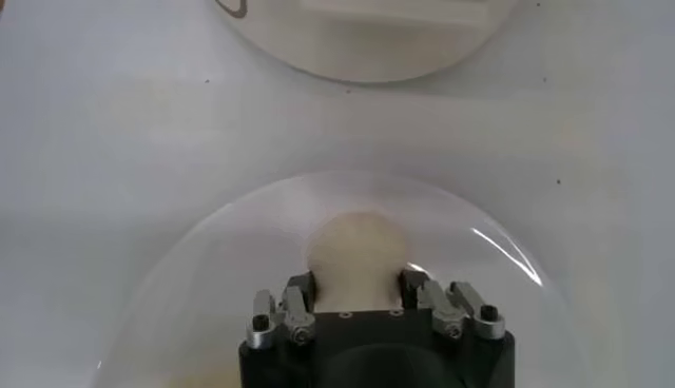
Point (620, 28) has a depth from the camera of 0.341 m.
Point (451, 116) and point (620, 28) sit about 0.211 m from each other.
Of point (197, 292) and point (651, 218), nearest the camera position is point (197, 292).
